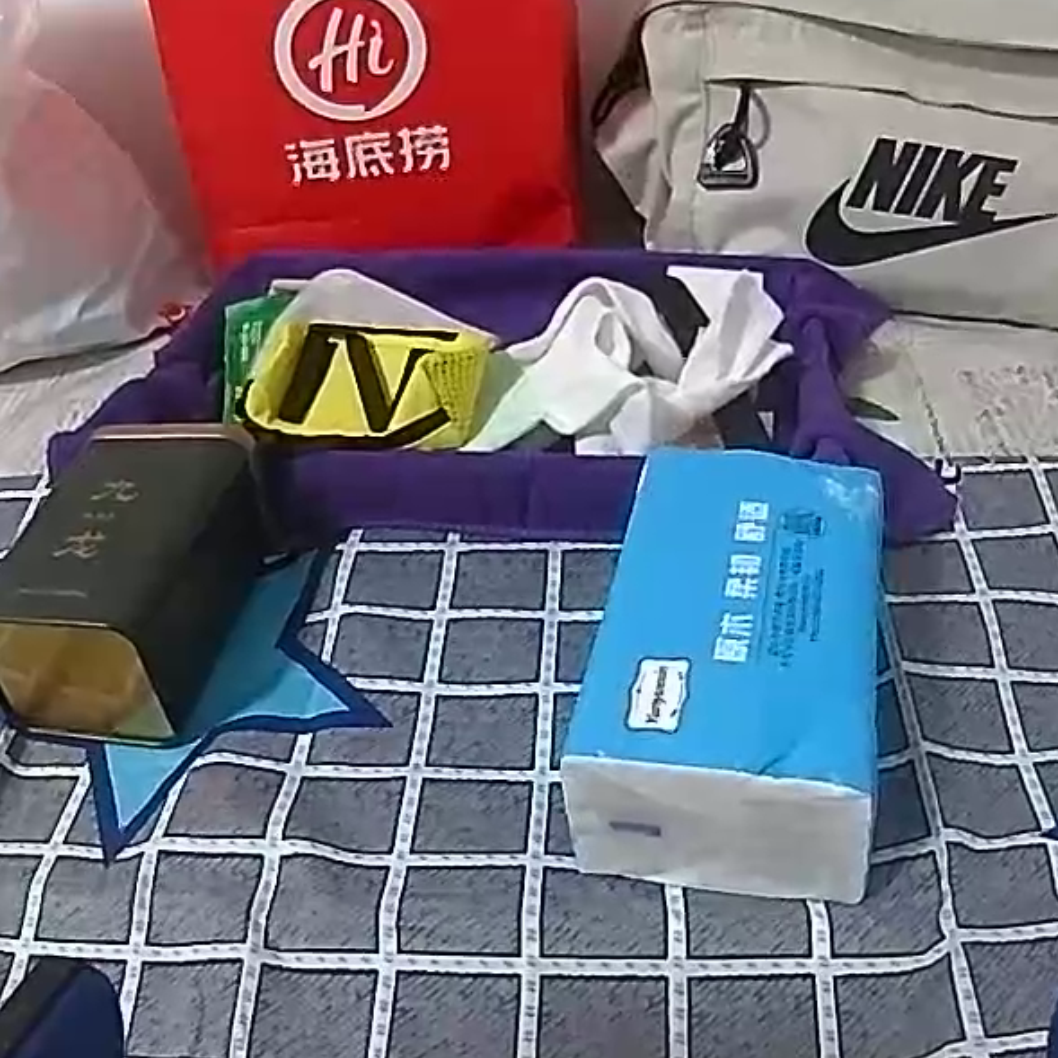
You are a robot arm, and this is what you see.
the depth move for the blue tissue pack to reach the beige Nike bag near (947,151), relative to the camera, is farther
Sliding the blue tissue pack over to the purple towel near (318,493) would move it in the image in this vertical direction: up.
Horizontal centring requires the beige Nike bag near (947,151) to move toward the left.
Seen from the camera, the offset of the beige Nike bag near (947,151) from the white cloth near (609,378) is 18 centimeters right, 16 centimeters up and 9 centimeters forward.
